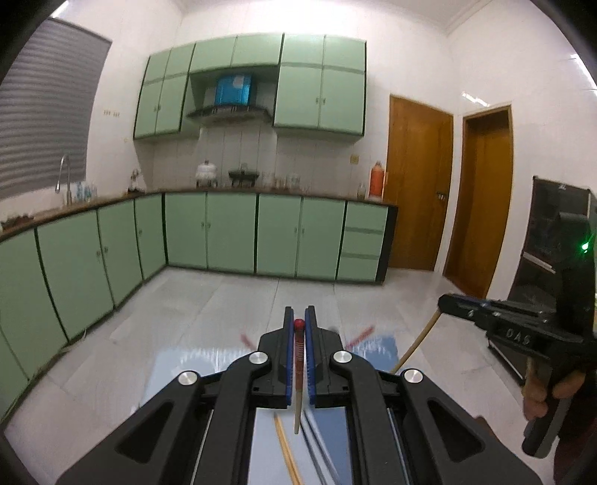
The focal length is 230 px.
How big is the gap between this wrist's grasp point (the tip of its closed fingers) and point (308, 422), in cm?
33.5

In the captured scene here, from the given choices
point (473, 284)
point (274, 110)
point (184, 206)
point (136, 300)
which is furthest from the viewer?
point (473, 284)

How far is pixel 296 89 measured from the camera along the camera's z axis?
63.48 inches

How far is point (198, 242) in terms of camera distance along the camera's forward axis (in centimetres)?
198.1

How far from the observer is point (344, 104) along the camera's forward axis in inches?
64.86

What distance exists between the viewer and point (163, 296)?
1.573 metres

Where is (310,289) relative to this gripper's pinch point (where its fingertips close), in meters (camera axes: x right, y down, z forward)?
(0.107, 0.272, 1.811)

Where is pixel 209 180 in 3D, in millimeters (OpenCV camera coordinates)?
(-856, -707, 2018)

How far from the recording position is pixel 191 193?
1.833 meters

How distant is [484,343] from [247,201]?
2.248 m

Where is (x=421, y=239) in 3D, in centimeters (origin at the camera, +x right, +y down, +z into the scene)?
(148.8, -17.1, 249.4)

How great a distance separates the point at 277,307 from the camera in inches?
64.38

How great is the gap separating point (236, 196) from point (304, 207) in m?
0.581

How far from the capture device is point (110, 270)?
3.880 feet

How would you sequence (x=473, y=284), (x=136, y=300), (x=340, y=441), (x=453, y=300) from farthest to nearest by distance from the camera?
(x=473, y=284) → (x=136, y=300) → (x=340, y=441) → (x=453, y=300)

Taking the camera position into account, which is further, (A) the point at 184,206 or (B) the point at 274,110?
(A) the point at 184,206

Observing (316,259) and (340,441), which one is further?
(316,259)

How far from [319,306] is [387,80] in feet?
8.250

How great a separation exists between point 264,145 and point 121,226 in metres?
1.604

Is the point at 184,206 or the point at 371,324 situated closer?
the point at 371,324

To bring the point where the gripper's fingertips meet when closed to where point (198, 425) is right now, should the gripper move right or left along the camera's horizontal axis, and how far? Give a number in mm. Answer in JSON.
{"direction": "left", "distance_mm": 34}

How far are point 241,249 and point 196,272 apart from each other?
527 millimetres

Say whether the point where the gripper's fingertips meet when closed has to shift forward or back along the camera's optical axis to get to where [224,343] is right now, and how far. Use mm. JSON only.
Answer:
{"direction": "forward", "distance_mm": 1071}

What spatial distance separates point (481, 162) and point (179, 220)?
10.941 ft

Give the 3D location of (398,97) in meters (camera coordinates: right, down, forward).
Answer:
(1.134, -1.773, 1.957)

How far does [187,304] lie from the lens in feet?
5.014

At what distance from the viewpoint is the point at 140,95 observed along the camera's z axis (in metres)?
1.562
